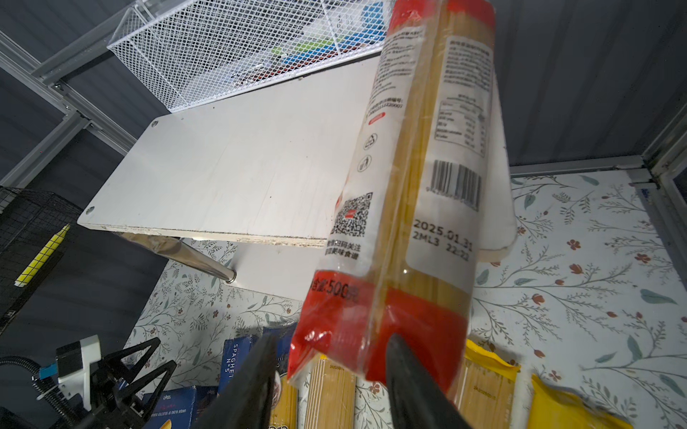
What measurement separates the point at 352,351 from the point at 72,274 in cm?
85.8

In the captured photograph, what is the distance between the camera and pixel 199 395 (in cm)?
44.1

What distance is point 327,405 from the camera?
1.274 ft

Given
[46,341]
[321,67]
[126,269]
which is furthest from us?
[126,269]

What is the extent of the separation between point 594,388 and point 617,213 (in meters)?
0.257

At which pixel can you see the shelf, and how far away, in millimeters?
[230,174], 246 millimeters

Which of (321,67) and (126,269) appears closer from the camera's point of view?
(321,67)

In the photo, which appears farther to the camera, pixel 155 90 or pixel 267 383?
pixel 155 90

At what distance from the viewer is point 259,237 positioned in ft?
0.623

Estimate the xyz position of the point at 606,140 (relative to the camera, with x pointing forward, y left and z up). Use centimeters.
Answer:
(42.6, -48.9, 11.4)

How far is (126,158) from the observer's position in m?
0.382

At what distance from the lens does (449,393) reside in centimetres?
9.9

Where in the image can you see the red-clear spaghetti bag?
[419, 167]

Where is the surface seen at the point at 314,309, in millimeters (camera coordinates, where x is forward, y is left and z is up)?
(109, 8, -42)

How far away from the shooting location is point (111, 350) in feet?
2.246

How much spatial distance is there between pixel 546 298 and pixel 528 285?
2.6cm

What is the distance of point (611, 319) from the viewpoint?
0.335 meters

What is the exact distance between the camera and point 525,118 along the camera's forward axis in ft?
1.384

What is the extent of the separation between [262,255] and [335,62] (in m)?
0.407
